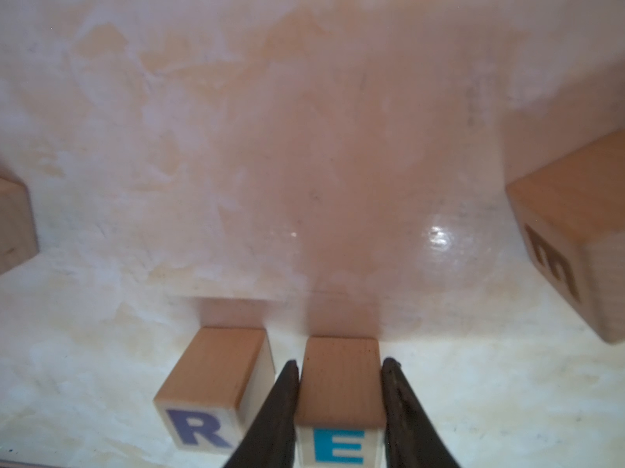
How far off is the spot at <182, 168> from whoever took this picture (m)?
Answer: 0.086 meters.
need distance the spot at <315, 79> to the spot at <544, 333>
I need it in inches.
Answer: 4.5 inches.
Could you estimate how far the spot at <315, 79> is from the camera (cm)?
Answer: 6.8 centimeters.
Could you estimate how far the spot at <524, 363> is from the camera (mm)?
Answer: 98 millimeters.
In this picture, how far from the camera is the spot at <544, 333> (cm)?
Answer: 9.1 centimeters.
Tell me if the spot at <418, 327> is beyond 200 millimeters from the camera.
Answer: No.
